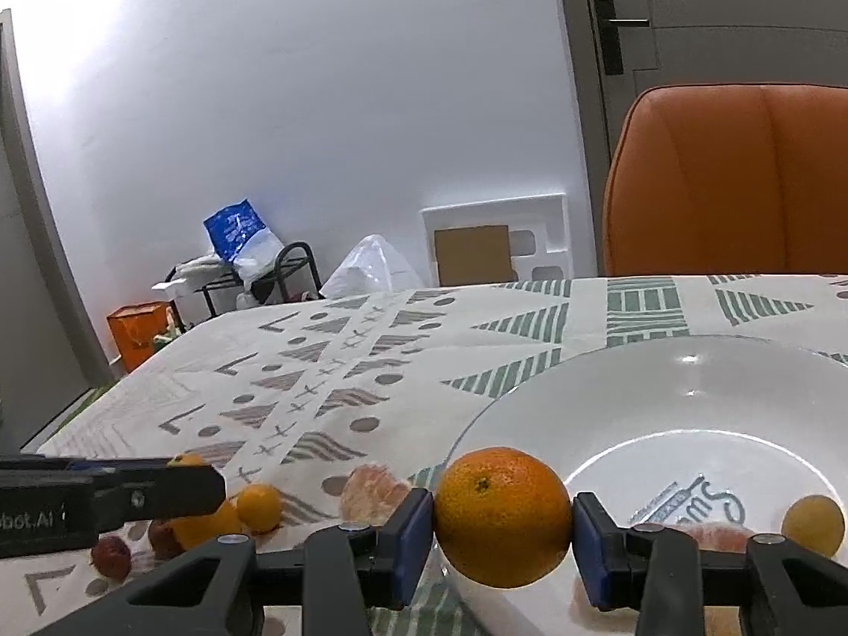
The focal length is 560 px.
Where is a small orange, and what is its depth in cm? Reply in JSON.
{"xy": [504, 514], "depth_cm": 12.1}
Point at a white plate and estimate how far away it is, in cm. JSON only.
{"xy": [749, 423], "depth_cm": 25.5}
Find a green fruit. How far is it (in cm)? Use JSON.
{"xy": [816, 524], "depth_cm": 17.5}
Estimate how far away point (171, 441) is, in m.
0.343
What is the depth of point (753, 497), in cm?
22.2
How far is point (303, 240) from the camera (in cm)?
189.7
